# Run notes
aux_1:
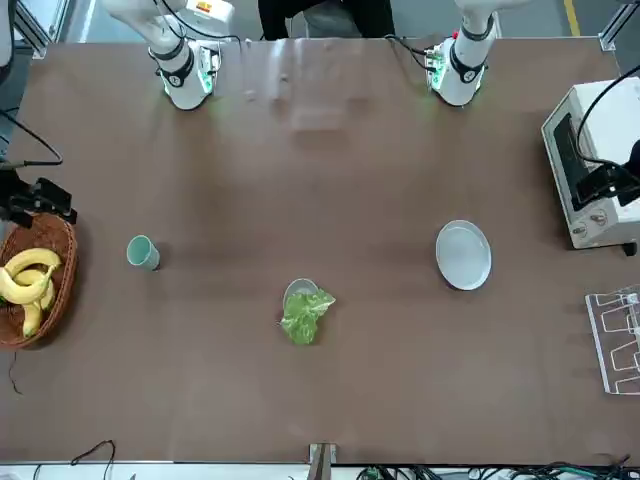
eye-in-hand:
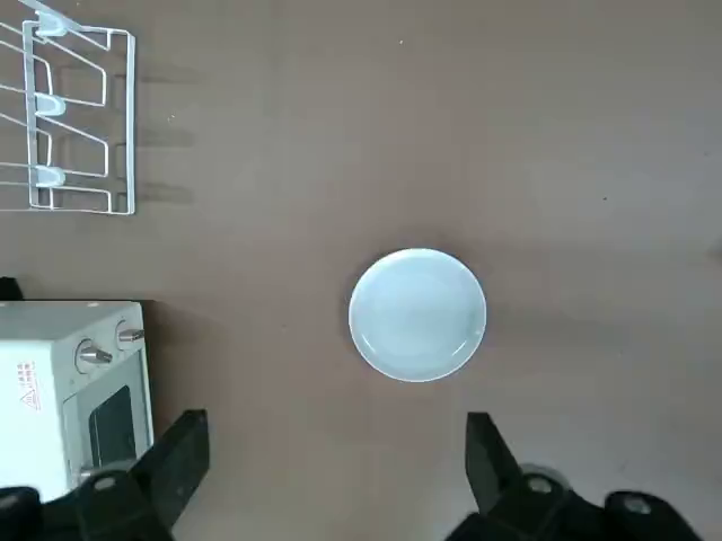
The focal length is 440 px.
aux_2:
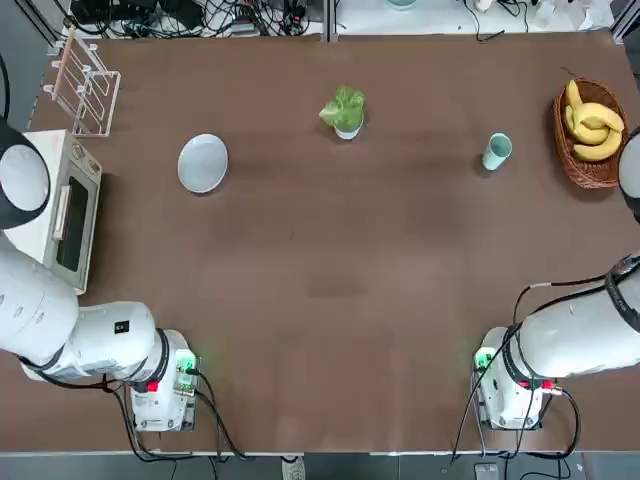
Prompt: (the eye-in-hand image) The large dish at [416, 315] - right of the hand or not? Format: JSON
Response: {"answer": true}

